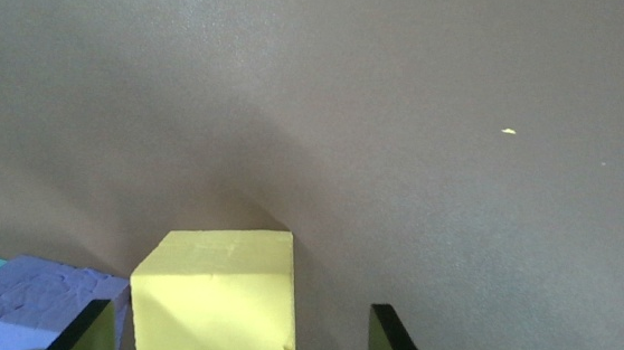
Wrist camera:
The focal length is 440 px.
Q1. To tow the purple block at pixel [15, 319] over to the loose yellow block at pixel [216, 331], which way should the robot drag it, left or right?
A1. Right

Q2. Using only one horizontal arrow key, which one, right or left, walks a crosshair from the purple block at pixel [15, 319] onto the loose yellow block at pixel [216, 331]?
A2. Right

